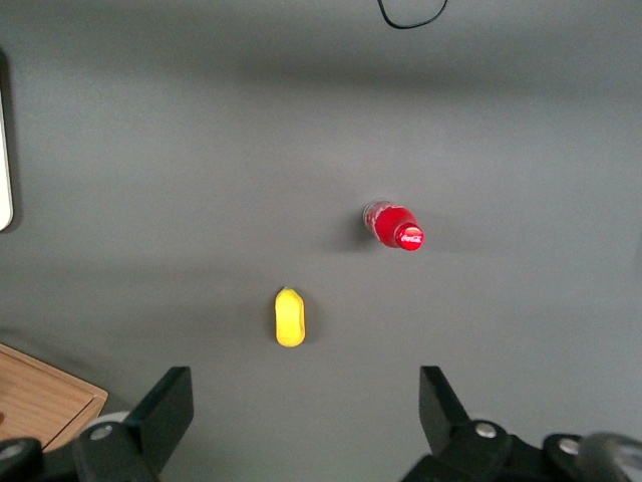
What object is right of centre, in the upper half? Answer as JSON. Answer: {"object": "red soda bottle"}
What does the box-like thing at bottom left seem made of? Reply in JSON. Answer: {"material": "wood"}
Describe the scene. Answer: A red bottle and a small yellow object lie apart on a plain grey surface. Dark gripper parts reach in from the bottom edge, with a wooden item at the lower left. Part of a white object shows at the left edge, and a thin black cable loops in at the top.
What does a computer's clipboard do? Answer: It temporarily holds copied or cut data so you can paste it elsewhere.
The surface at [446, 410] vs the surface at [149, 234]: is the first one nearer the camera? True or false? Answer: true
